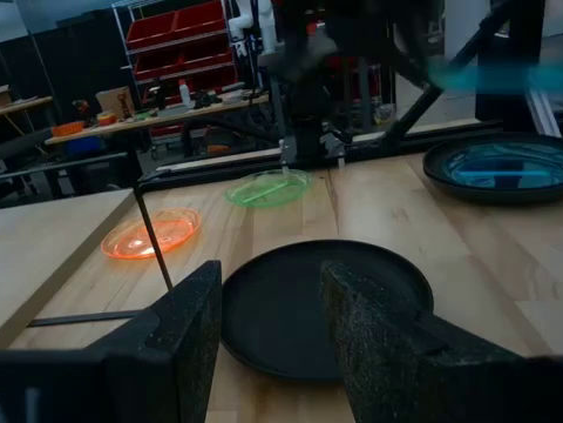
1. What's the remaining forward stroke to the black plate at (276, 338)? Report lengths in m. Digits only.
0.183
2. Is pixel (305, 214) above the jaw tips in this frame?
yes
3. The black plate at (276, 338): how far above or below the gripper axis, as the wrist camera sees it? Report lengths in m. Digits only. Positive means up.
-0.163
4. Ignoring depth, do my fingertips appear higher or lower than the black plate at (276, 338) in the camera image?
higher
